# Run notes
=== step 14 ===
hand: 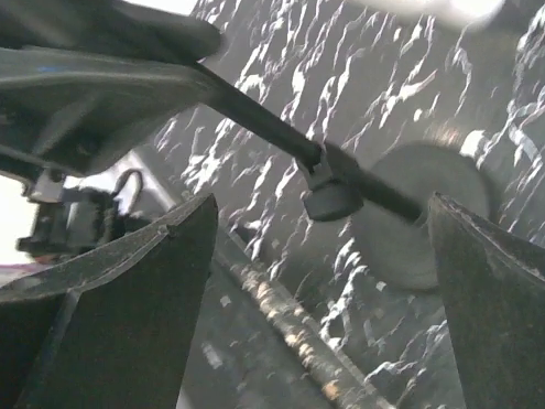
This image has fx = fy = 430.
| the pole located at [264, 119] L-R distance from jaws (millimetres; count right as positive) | -25 |
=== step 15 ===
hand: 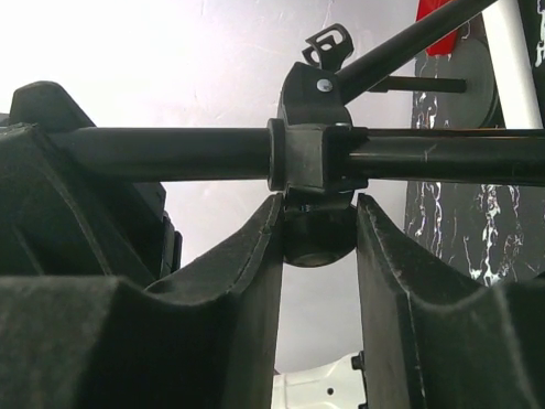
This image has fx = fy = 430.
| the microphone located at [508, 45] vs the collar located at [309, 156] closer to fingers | collar |
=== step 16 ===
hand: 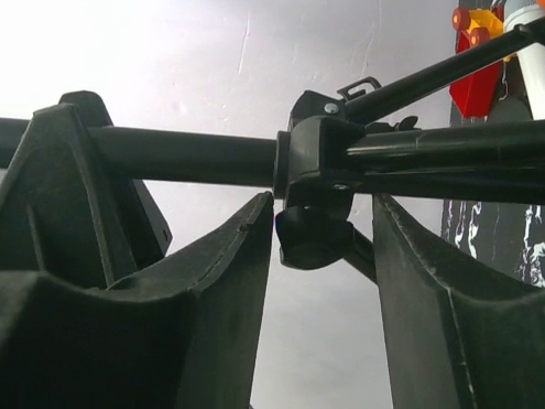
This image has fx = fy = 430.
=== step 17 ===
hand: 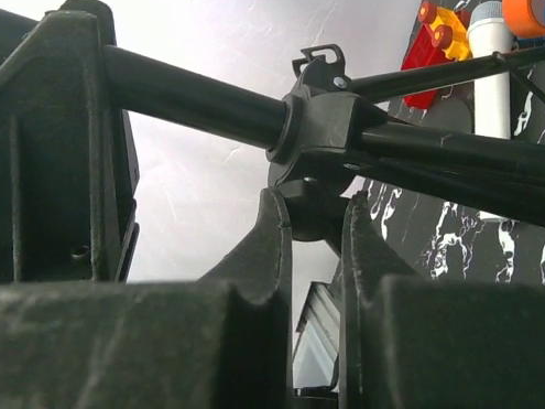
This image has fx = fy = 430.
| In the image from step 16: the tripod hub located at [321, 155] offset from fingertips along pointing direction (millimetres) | 6 |
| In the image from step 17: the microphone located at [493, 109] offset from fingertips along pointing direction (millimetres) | 227 |
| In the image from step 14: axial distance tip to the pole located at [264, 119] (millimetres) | 44 |
